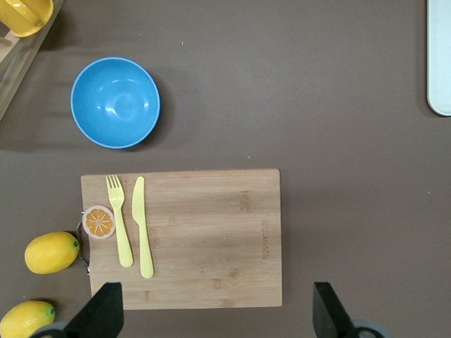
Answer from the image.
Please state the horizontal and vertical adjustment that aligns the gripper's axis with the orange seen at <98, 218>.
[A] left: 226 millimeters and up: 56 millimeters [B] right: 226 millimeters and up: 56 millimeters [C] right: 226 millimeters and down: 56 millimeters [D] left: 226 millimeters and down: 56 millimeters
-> D
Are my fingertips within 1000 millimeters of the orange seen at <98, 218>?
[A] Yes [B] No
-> A
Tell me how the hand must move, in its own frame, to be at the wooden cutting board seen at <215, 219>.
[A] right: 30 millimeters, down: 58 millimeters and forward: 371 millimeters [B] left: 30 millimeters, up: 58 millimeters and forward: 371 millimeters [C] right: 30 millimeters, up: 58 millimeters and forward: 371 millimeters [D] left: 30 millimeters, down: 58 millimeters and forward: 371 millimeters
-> D
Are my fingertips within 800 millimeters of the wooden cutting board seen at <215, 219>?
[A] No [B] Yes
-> B
